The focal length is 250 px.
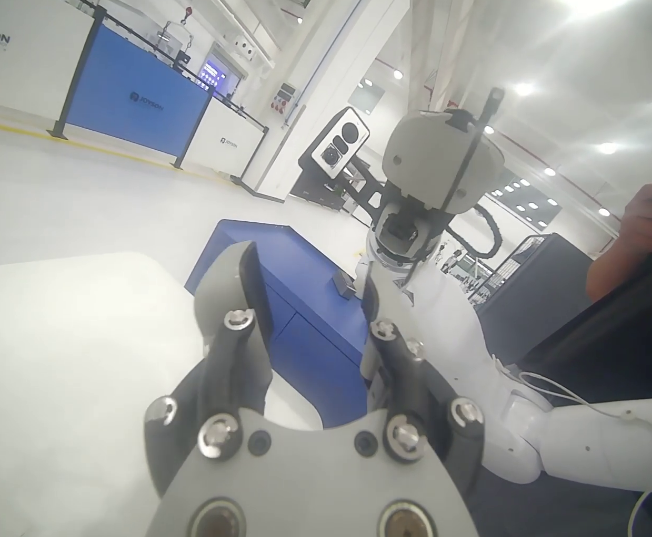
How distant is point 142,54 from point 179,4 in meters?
2.466

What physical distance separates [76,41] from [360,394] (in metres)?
3.289

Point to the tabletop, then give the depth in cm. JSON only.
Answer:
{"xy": [68, 334], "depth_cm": 34.5}

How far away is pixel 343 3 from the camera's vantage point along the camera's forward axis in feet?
11.335

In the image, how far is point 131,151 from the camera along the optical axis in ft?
9.573

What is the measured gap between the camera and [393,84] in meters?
5.814

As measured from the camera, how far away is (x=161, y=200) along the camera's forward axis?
2.424 metres

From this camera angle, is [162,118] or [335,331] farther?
[162,118]

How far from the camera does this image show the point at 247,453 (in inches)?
2.15

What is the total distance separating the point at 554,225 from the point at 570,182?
94.9 centimetres

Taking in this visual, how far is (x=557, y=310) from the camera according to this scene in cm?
156.7

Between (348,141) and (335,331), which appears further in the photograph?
(335,331)

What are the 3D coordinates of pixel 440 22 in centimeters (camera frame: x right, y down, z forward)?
(204.3, -438.1, 424.7)

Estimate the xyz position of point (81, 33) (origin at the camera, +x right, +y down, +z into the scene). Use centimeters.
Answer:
(-202.8, -196.2, 174.8)

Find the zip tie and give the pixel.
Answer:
(470, 149)

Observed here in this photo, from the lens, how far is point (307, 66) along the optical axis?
150.85 inches

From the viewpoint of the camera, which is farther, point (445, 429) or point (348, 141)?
point (348, 141)

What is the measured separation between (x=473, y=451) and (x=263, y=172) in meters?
4.760

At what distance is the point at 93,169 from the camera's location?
6.799 feet
